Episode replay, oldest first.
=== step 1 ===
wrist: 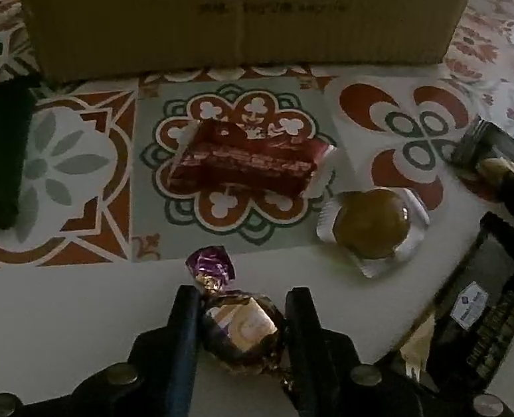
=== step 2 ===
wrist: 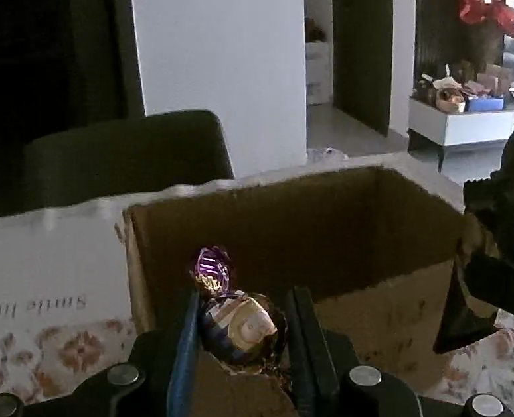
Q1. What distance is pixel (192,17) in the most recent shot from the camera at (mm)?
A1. 1227 mm from the camera.

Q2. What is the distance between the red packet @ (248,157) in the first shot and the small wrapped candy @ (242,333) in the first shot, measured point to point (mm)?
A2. Around 65 mm.

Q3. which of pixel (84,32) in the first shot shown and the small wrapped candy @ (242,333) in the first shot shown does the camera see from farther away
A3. That's pixel (84,32) in the first shot shown.

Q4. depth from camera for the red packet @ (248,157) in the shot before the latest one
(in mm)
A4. 144 mm or so.

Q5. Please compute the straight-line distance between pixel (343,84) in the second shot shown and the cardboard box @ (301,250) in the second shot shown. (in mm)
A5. Close to 3272 mm.

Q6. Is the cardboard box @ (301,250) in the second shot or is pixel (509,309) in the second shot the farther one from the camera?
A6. Probably the cardboard box @ (301,250) in the second shot.

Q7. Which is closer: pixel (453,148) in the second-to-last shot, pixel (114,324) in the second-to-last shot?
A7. The nearer one is pixel (114,324) in the second-to-last shot.

